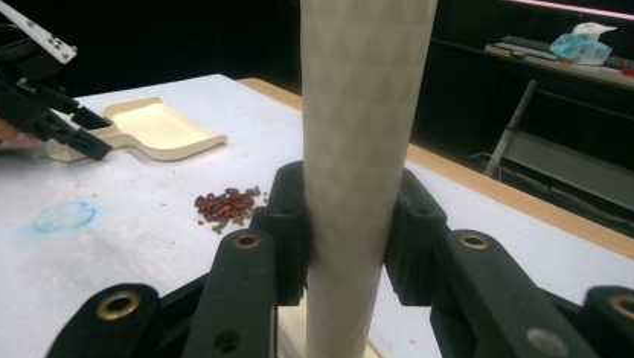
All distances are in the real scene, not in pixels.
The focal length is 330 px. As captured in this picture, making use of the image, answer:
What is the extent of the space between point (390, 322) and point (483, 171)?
1590mm

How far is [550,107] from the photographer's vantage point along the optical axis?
138.1 cm

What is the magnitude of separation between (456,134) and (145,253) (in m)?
1.751

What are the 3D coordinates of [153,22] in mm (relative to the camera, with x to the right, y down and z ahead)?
(-559, -535, 1117)

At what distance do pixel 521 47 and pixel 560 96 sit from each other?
362 mm

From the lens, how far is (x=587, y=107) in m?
1.309

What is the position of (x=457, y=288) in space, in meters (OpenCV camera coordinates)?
(0.027, 0.021, 0.064)

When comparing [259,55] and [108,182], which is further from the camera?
[259,55]

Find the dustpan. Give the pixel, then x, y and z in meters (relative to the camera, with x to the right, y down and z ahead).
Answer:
(160, 130), at (-0.225, -0.070, 0.474)

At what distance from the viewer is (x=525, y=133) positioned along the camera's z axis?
4.834 feet

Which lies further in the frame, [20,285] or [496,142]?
[496,142]

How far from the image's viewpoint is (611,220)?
1.566 m

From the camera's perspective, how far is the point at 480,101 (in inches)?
62.93

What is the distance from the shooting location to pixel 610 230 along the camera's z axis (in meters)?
0.438

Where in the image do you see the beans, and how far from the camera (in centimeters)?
[229,203], 35.3 centimeters

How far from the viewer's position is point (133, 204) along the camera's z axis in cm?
33.6

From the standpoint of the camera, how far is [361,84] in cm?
6.2

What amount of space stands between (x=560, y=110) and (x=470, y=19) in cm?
64.5

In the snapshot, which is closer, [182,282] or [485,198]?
[182,282]
